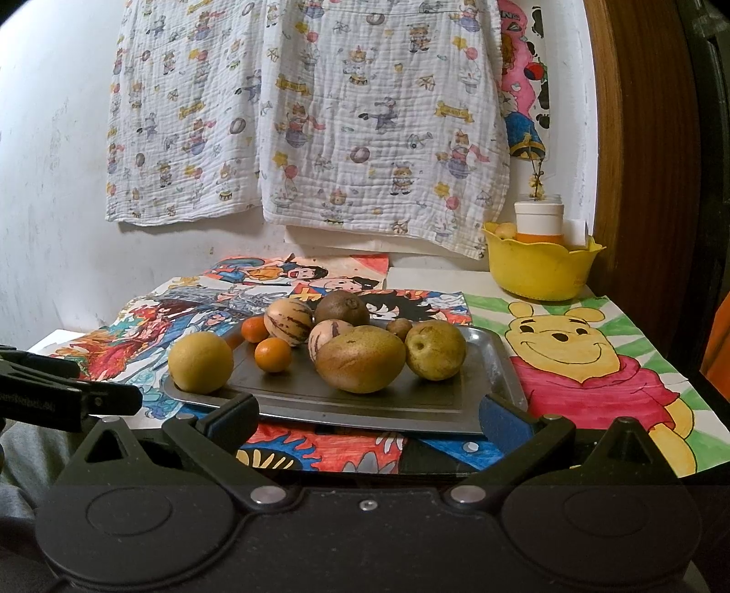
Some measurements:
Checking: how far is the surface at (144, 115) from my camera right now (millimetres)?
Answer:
590 millimetres.
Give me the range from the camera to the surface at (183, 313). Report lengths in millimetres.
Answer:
428 millimetres.
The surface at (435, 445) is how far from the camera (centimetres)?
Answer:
20.8 centimetres.
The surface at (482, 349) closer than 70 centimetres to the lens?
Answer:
Yes.
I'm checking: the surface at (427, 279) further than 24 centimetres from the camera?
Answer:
Yes.
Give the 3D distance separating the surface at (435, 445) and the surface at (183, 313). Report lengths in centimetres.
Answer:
38.5 centimetres.
